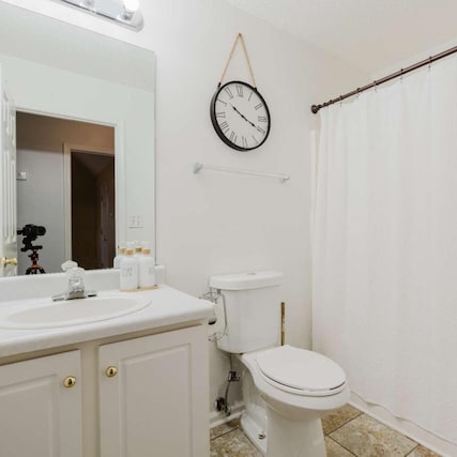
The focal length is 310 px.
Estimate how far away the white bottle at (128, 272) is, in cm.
137.6
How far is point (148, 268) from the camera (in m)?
1.41
